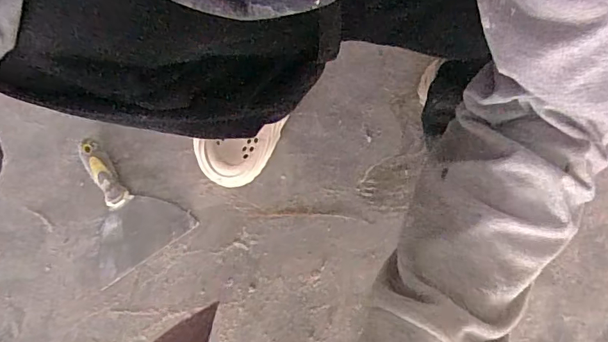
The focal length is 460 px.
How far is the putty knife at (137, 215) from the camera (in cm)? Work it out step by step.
Edges: (78, 144), (154, 255)
Actual span parallel to the image plane ~ 18.5 cm
Span in pixels = sqrt((154 - 78)**2 + (255 - 144)**2) = 135 px
Distance = focal length * actual span / span in pixels = 460 * 18.5 / 135 = 63.0 cm
